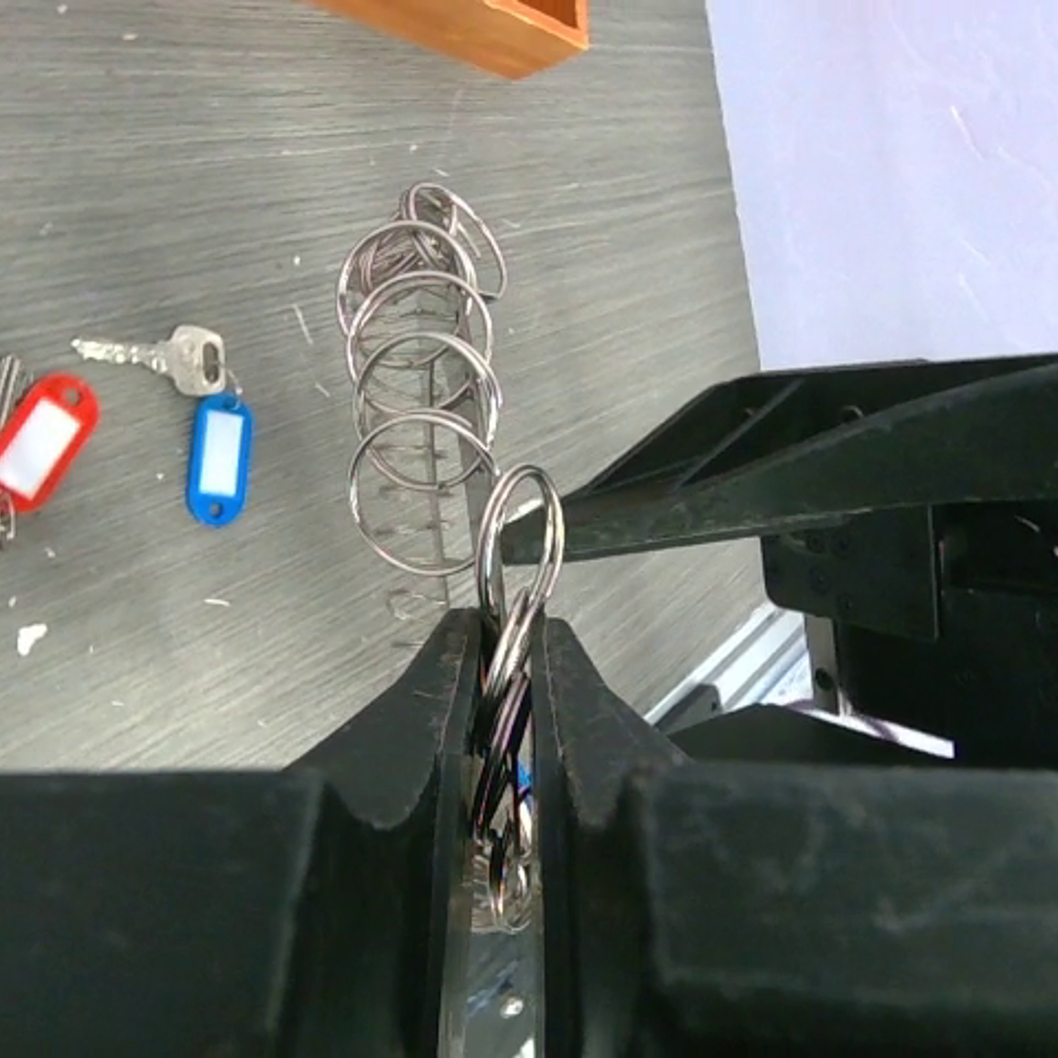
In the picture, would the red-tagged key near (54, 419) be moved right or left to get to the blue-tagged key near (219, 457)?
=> Right.
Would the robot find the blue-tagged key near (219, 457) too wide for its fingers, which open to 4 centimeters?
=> No.
